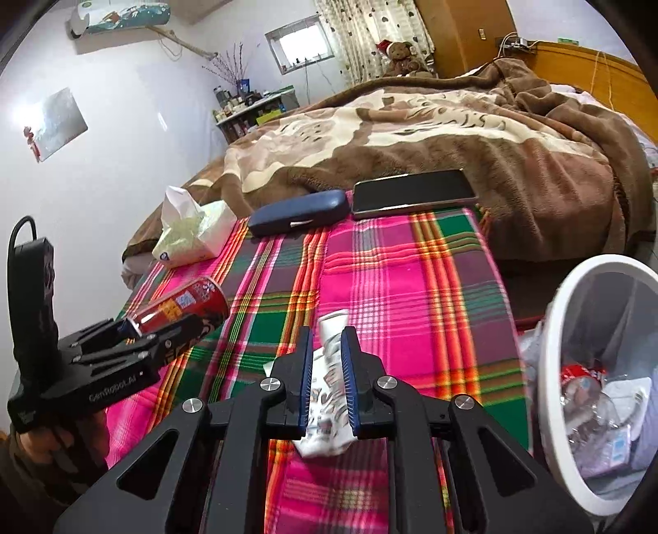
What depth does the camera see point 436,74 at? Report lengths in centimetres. around 162.6 centimetres
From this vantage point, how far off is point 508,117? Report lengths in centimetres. around 52.3 centimetres
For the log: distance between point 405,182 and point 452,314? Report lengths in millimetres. around 198 millimetres
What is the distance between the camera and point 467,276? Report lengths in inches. around 7.5 inches
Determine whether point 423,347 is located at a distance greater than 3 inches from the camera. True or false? true
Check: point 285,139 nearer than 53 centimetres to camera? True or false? false
